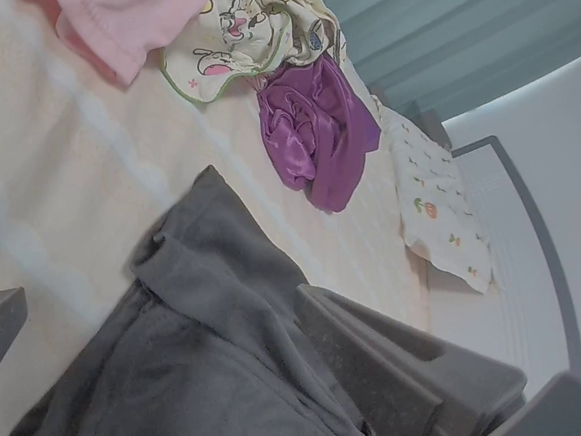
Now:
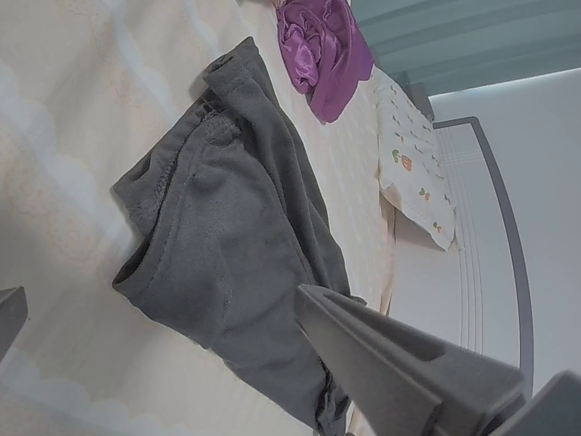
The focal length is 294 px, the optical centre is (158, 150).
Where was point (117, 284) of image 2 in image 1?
out of view
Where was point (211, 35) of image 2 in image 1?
[157, 176]
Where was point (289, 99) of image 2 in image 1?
[280, 207]
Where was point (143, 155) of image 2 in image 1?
[51, 384]
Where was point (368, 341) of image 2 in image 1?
on the gripper
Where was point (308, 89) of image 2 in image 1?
[306, 183]
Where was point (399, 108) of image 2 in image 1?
[414, 147]
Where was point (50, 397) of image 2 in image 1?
out of view
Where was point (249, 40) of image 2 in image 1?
[209, 170]
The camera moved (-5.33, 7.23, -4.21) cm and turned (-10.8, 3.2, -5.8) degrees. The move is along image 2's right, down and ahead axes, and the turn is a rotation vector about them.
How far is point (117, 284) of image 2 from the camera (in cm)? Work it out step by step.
In image 1: out of view, so can't triangulate
Depth by eye ≈ 12.3 cm
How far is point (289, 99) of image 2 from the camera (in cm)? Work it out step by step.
In image 1: (280, 207)
Lens distortion: too large to triangulate
Depth by eye ≈ 31.5 cm
